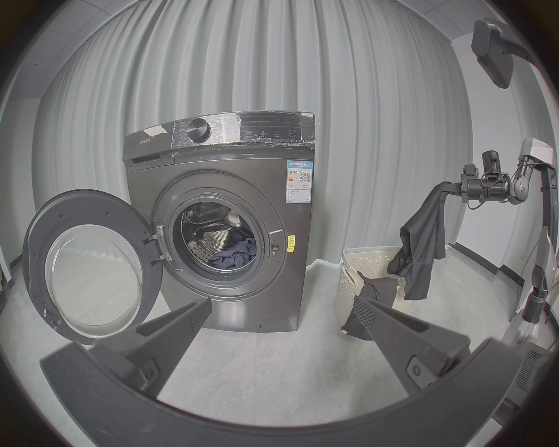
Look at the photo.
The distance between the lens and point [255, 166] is 36.4 cm.
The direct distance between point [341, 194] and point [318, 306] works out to 71.9 cm.
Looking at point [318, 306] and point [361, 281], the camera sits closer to point [361, 281].
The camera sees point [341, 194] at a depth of 96.2 cm.
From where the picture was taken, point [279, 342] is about 56.3 cm away.
